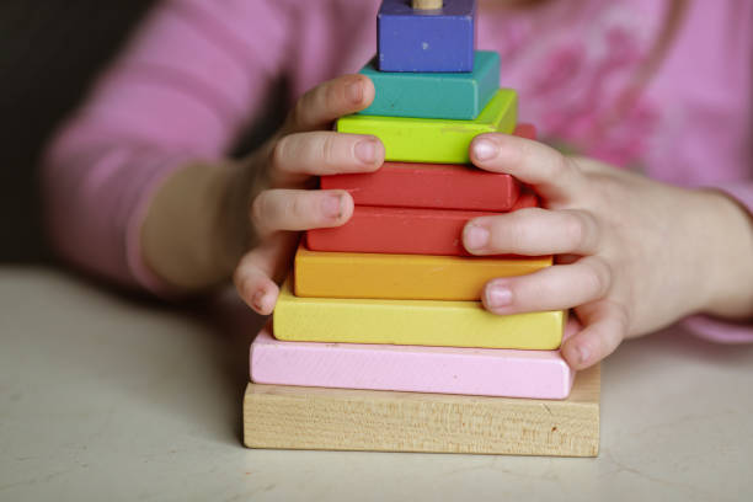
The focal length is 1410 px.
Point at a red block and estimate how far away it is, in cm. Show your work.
Pixel: (402, 231)
Opposite edges: (306, 241), (535, 204)
Apparent size = √((535 - 306)² + (241 - 204)²) = 232 px
True size ≈ 6.6 cm
Distance from the camera = focal length · true size / apparent size = 1410 · 6.6 / 232 = 40.1 cm
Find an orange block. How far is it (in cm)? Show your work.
Pixel: (402, 276)
Opposite edges: (297, 276), (550, 263)
Apparent size = √((550 - 297)² + (276 - 263)²) = 253 px
True size ≈ 7.3 cm
Distance from the camera = focal length · true size / apparent size = 1410 · 7.3 / 253 = 40.7 cm
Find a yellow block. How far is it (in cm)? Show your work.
Pixel: (412, 322)
Opposite edges: (274, 315), (560, 332)
Apparent size = √((560 - 274)² + (332 - 315)²) = 287 px
True size ≈ 8.2 cm
Distance from the camera = focal length · true size / apparent size = 1410 · 8.2 / 287 = 40.3 cm
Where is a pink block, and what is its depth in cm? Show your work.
Pixel: (411, 368)
Opposite edges: (251, 361), (573, 375)
Apparent size = √((573 - 251)² + (375 - 361)²) = 322 px
True size ≈ 9.2 cm
Distance from the camera = focal length · true size / apparent size = 1410 · 9.2 / 322 = 40.3 cm
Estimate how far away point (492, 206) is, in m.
0.400
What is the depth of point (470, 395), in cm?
40.4
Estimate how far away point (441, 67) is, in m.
0.399
